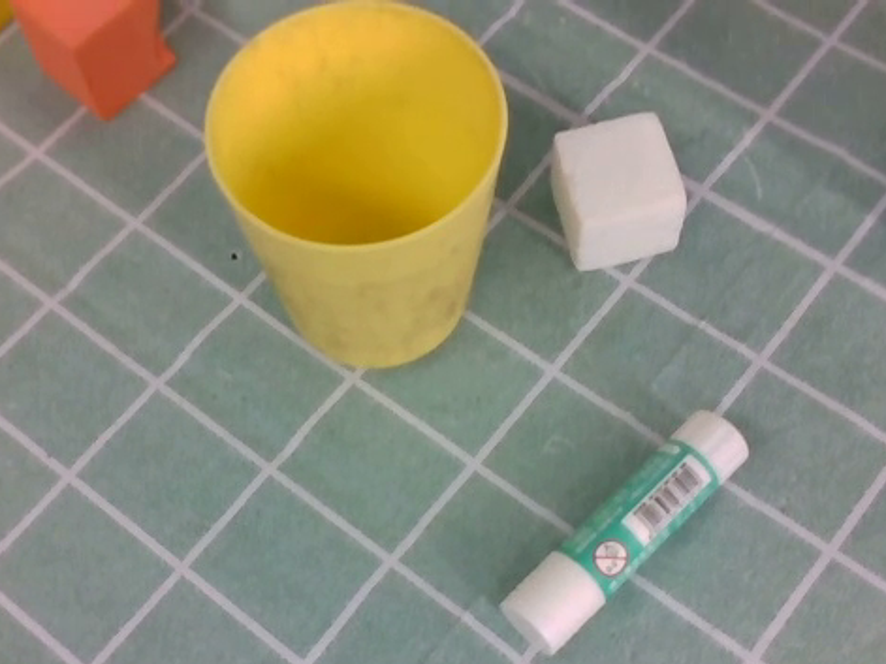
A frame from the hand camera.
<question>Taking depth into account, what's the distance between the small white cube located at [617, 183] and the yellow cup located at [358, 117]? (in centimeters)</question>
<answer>Roughly 9 centimeters.</answer>
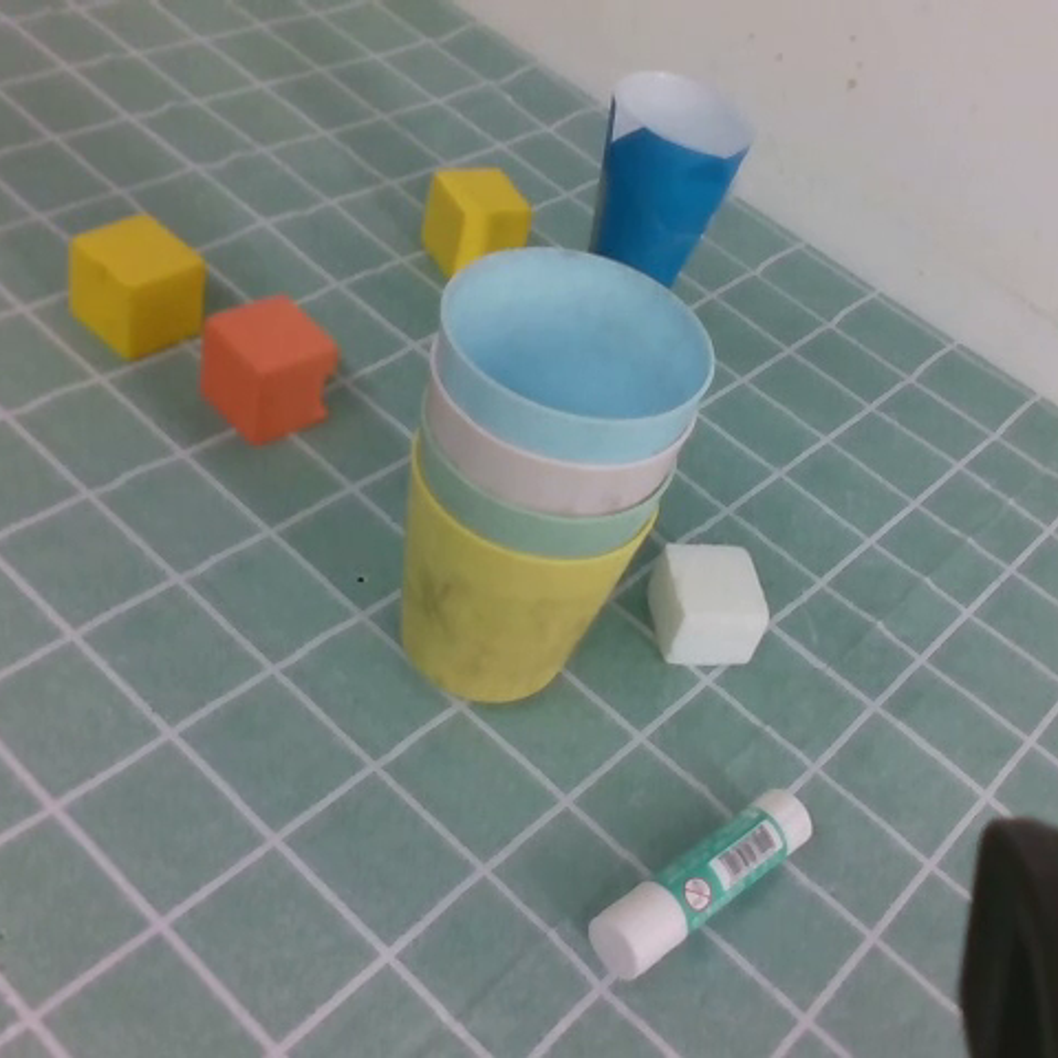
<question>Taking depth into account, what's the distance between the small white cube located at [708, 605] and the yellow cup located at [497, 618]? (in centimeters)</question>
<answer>Roughly 10 centimeters.</answer>
